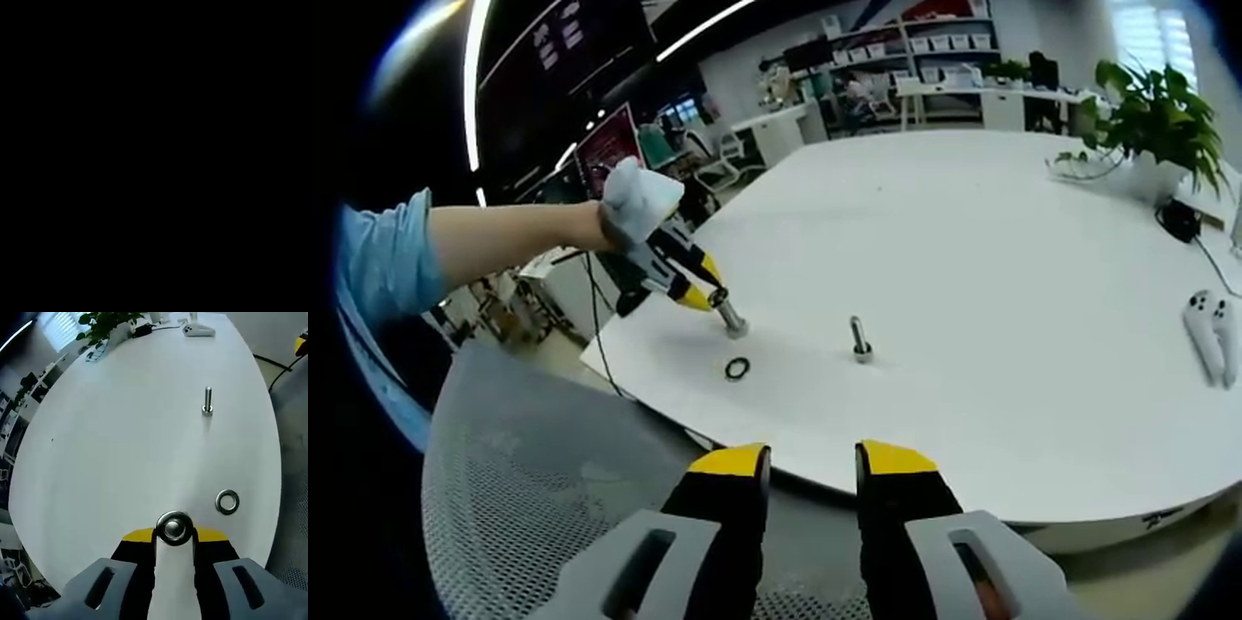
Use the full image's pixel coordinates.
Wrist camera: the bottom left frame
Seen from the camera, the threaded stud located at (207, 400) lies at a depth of seven inches.
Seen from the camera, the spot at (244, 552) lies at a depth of five inches.
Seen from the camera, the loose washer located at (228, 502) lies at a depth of seven inches.
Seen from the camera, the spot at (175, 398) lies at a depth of ten inches.
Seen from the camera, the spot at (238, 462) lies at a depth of seven inches.
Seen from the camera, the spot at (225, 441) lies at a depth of eight inches.
